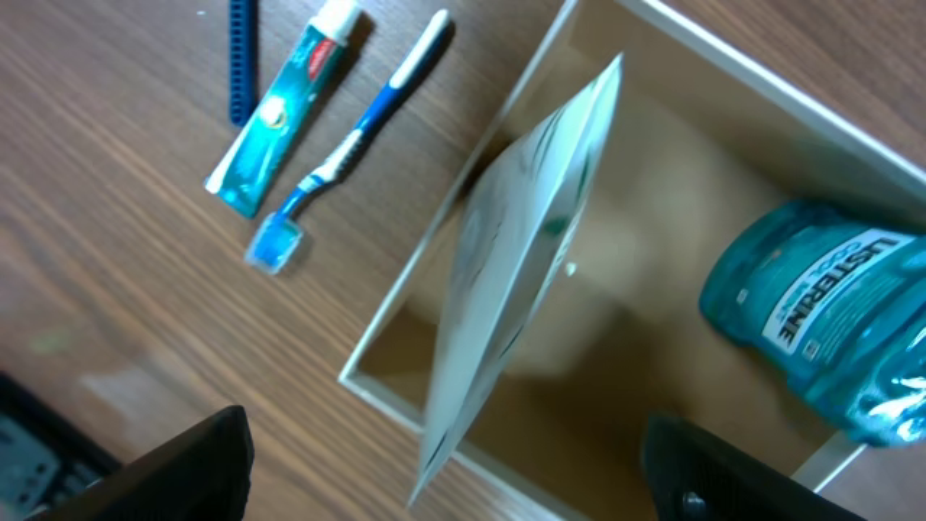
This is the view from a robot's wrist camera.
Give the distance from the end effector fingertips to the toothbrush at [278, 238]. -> 22.9 cm
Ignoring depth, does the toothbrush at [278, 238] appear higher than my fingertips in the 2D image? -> yes
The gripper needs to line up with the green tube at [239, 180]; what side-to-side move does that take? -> left 13.6 cm
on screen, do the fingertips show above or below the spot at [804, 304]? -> below
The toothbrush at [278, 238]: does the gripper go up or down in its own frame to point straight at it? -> down
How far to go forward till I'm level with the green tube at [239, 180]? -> 21.0 cm
